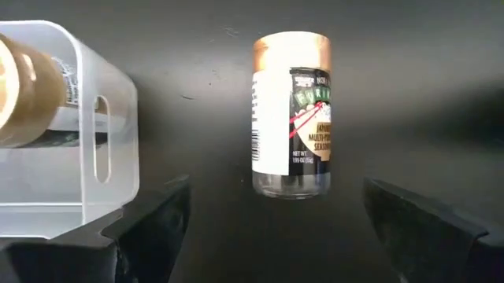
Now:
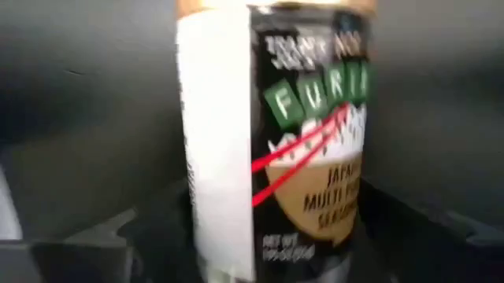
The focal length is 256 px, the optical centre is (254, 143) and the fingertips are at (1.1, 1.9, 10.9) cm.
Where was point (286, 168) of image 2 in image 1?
[301, 122]
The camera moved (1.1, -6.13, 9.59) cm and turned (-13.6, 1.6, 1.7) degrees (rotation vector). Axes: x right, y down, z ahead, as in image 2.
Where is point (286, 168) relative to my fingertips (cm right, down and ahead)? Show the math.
Same point in image 1: (301, 122)
Lens distortion: small
Without the rotation = (301, 122) rotated by (13.6, -1.6, -1.7) degrees = (294, 57)
Parallax in y = 57 - 168 = -111 px
Pixels from centre = 57 - 143 = -86 px
Depth = (focal length * move down - pixels from centre * move ahead) / parallax = (256 * (-6.13) - (-86) * 9.59) / (-111) = (-1569.28 - (-824.74)) / (-111) = -744.54 / (-111) = 6.7 cm
Right of the camera = (x - centre x) * depth / focal length = (286 - 254) * 6.7 / 256 = 0.8 cm
Down from the camera = (y - centre y) * depth / focal length = (168 - 143) * 6.7 / 256 = 0.7 cm
Offset = (right, down, depth) - fingertips = (0.8, 0.7, 6.7) - (1.1, 1.9, 10.9) = (-0.3, -1.2, -4.2) cm
Would the fingertips close on that exact spot? no
